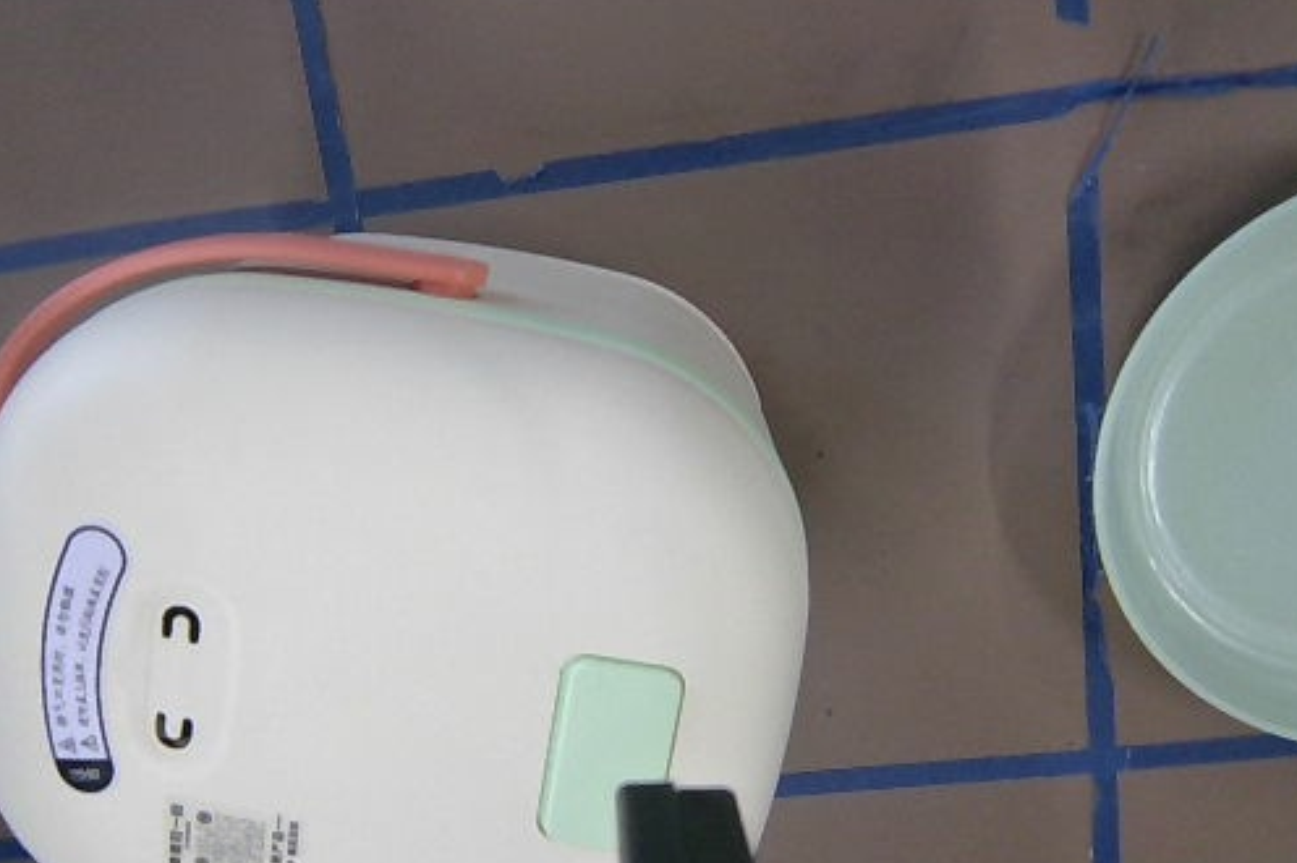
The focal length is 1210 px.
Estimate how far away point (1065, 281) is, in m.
0.403
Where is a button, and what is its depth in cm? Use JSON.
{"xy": [618, 704], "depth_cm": 25.3}
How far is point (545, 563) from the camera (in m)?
0.247
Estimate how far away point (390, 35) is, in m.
0.401
